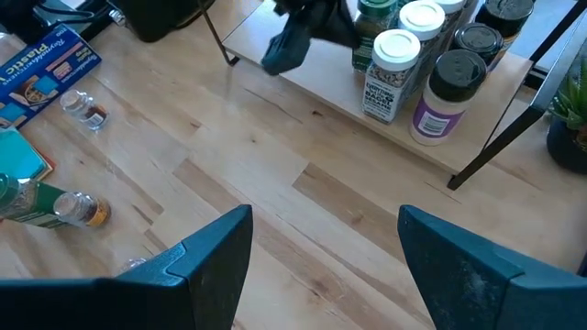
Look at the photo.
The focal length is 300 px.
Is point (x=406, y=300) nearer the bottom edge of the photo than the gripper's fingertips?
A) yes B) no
A
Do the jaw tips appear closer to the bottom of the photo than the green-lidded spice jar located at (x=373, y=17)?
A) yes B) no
A
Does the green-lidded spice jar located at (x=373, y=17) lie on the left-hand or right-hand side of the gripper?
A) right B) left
A
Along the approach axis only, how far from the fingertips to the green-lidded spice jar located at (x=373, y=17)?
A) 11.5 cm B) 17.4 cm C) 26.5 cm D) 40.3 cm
C
